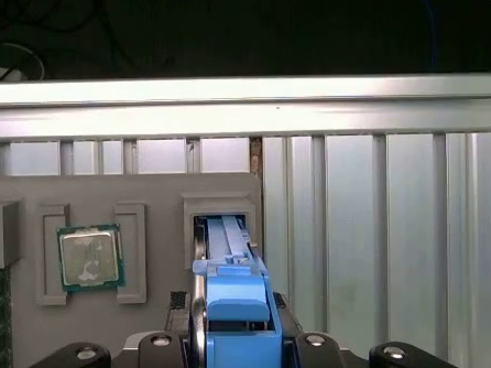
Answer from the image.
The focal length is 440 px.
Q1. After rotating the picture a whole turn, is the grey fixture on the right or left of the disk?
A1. left

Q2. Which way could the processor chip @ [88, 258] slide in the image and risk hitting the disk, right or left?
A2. right

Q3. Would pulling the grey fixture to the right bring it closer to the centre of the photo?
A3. yes

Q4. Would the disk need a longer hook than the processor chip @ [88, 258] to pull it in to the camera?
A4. no

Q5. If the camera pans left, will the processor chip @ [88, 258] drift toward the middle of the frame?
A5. yes

